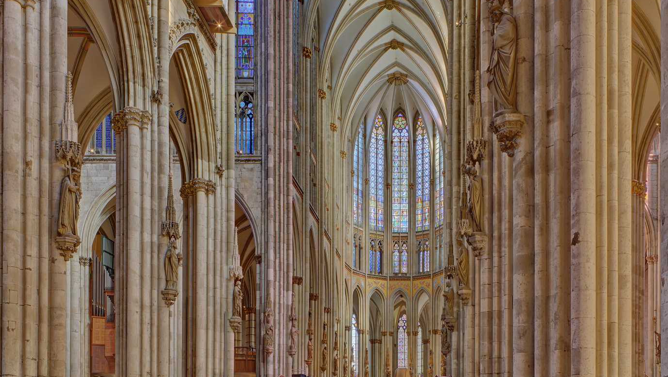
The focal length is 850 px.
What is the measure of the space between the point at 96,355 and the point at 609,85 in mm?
24761

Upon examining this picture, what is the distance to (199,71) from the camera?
23.1 metres

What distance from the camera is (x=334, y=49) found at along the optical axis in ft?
147

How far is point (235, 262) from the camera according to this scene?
25.4 metres

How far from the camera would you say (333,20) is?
136 ft

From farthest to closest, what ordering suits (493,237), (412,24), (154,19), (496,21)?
(412,24), (154,19), (493,237), (496,21)

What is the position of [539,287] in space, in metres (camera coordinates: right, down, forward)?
(2.35, 1.13, 9.58)

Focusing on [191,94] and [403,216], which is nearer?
[191,94]

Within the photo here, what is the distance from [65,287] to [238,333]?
21079 millimetres

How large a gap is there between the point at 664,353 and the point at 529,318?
16.7ft

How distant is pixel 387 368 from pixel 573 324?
1624 inches

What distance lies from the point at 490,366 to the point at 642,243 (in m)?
7.25

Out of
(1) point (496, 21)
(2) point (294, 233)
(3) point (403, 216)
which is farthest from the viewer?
(3) point (403, 216)

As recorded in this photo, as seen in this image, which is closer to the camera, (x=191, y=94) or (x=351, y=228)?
(x=191, y=94)

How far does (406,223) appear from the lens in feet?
176

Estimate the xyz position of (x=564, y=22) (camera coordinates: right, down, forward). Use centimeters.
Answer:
(261, -189, 960)

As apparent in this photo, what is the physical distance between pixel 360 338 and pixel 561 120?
43.6m

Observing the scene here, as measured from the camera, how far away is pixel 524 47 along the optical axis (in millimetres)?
10261

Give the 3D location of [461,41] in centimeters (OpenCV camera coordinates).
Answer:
(383, -442, 2562)

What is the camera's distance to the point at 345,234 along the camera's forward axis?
4906 cm

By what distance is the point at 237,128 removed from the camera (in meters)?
31.0

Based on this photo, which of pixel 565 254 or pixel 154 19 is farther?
pixel 154 19

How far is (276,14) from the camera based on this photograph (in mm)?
30878
